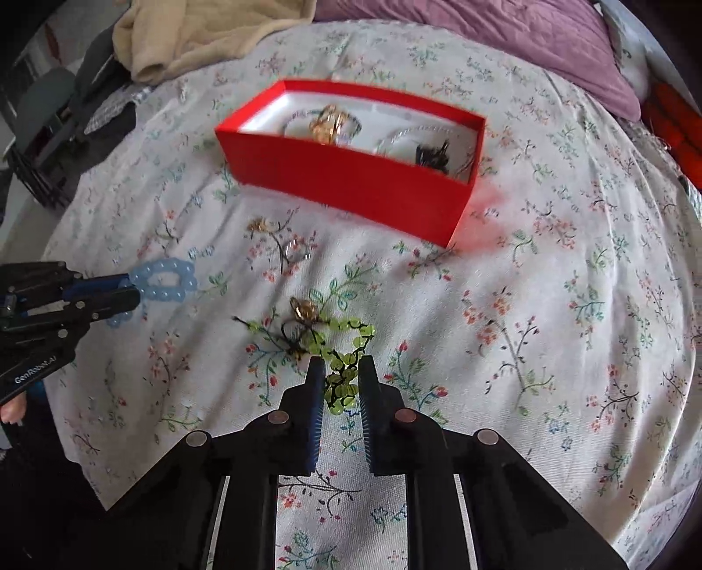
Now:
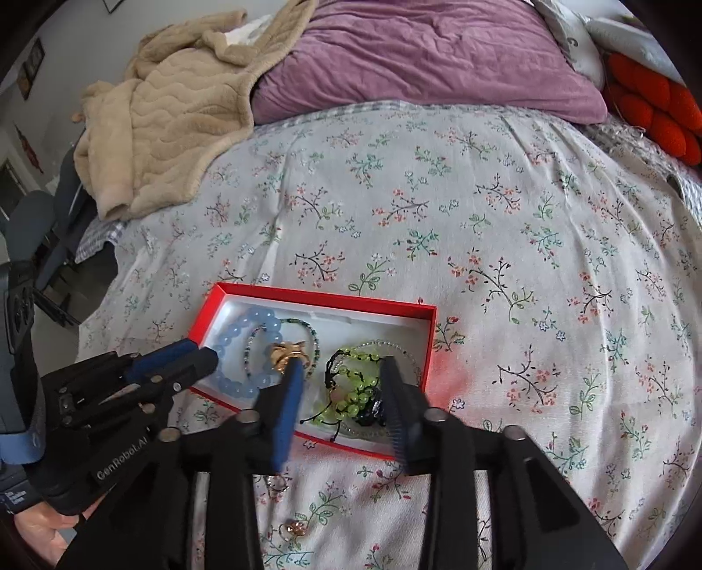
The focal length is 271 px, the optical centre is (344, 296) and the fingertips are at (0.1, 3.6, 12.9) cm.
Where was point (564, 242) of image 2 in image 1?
[581, 157]
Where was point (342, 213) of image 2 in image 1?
[396, 79]
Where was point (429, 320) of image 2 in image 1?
[479, 126]
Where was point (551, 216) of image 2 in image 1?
[572, 140]
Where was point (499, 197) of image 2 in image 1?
[531, 110]
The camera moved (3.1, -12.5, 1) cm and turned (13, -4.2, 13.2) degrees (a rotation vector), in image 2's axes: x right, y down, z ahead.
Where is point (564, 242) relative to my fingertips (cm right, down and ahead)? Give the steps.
Same point in image 1: (581, 157)
Lens distortion: too large to triangulate
Depth ~ 20.2 cm
Right of the camera ~ 22.4 cm
Down from the camera ~ -5.5 cm
Offset = (right, down, depth) - fingertips = (22.4, -5.5, 20.2) - (0.1, 3.6, 12.9) = (22.3, -9.1, 7.3) cm
Would the fingertips close on that exact spot? no
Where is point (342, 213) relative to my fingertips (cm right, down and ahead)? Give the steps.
Same point in image 1: (396, 79)
Lens distortion: too large to triangulate
Depth ~ 29.2 cm
Right of the camera ~ -0.3 cm
Down from the camera ~ -9.3 cm
Offset = (right, down, depth) - fingertips = (-0.3, -9.3, 29.2) - (0.1, 3.6, 12.9) = (-0.4, -12.9, 16.3) cm
Would the fingertips close on that exact spot? no
